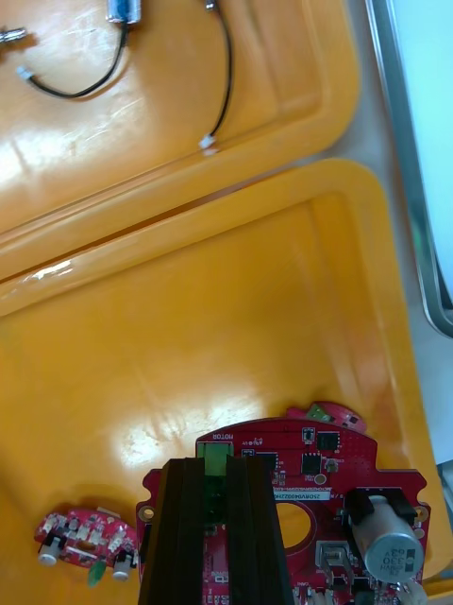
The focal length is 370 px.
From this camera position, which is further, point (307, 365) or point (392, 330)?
point (307, 365)

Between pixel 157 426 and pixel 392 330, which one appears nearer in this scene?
pixel 392 330

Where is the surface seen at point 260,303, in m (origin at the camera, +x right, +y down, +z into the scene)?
(0.030, 0.007, 0.255)

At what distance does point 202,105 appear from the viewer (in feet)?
0.696

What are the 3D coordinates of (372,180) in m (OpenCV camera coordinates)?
(0.070, -0.051, 0.168)

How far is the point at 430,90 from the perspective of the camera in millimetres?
214

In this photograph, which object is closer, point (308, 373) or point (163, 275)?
point (163, 275)

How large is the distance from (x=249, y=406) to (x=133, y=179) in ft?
0.599

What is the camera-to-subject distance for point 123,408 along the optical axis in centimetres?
27.8

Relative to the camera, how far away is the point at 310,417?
282 mm

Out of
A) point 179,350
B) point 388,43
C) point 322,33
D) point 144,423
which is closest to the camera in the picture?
point 322,33

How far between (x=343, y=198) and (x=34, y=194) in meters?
0.179

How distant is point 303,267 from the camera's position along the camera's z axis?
0.814ft

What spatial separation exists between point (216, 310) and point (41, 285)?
0.377 ft

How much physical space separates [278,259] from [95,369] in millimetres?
150

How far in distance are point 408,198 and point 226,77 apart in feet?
0.439

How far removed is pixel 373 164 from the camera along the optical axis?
230 mm

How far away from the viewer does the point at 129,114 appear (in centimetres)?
21.2

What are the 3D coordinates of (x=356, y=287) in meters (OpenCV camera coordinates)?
(0.074, -0.003, 0.198)

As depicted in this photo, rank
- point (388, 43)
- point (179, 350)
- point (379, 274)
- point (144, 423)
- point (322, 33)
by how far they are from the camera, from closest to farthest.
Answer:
point (322, 33), point (379, 274), point (388, 43), point (179, 350), point (144, 423)

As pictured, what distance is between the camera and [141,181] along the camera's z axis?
0.224 metres

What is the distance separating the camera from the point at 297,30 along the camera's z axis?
153 mm

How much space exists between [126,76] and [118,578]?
38.0 cm
